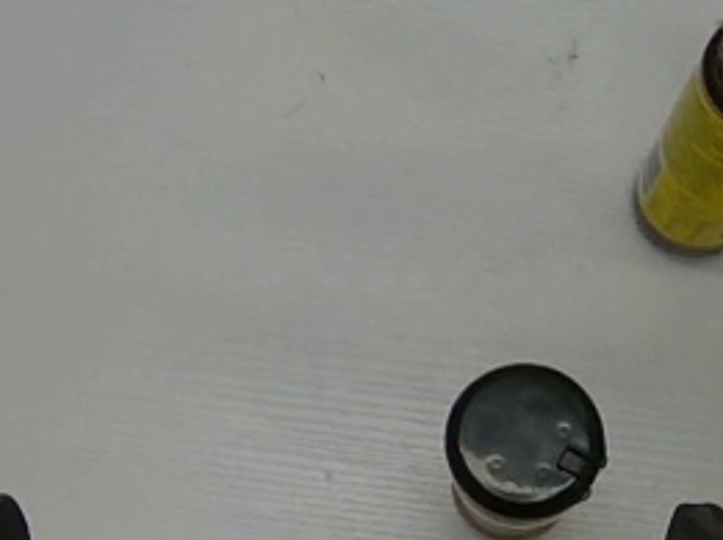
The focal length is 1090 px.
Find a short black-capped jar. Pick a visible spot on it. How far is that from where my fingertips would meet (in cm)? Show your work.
Where the fingertips would meet: pixel (344, 524), depth ~ 14.9 cm
Short black-capped jar: pixel (524, 450), depth ~ 27.3 cm
Forward = object depth - fingertip depth = 27.3 - 14.9 = 12.4 cm
Right of the fingertips ~ 4.1 cm
Down from the fingertips ~ -0.5 cm
Distance = sqrt(forward**2 + right**2 + down**2) = sqrt(12.4**2 + 4.1**2 + (-0.5)**2) = 13.1 cm
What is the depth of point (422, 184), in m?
0.401
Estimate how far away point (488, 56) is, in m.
0.410
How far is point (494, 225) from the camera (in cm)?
39.6
